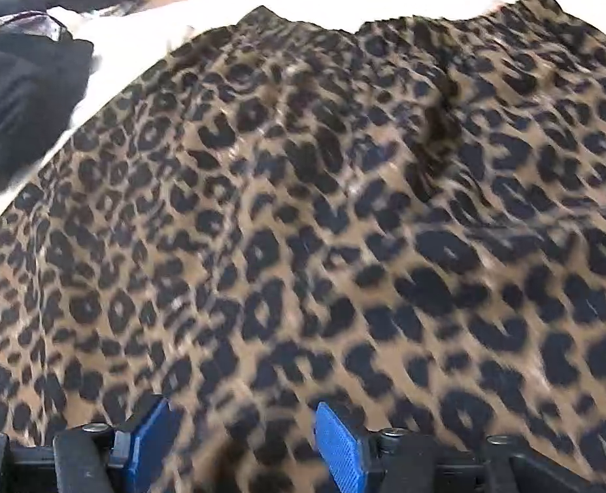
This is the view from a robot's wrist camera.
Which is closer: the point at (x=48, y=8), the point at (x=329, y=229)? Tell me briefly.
The point at (x=329, y=229) is closer to the camera.

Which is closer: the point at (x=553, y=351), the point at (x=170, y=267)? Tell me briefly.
The point at (x=553, y=351) is closer to the camera.

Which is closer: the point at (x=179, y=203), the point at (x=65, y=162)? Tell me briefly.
The point at (x=179, y=203) is closer to the camera.

